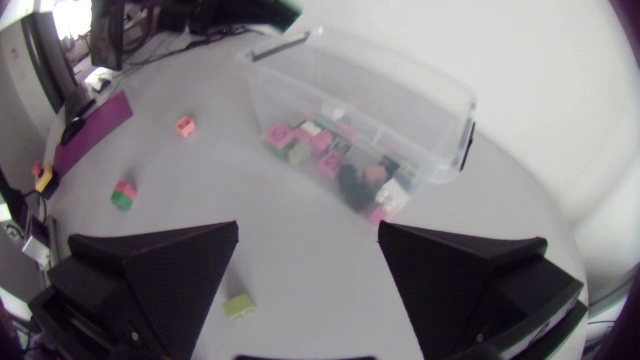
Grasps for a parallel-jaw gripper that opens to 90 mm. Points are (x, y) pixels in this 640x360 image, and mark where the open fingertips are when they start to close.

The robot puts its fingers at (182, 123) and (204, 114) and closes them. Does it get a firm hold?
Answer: No

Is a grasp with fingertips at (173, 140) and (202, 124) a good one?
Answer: Yes

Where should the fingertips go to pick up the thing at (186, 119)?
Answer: [[176, 134], [197, 124]]

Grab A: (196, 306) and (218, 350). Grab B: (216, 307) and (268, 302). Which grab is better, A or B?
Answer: B

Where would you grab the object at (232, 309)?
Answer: [[234, 292], [250, 322]]

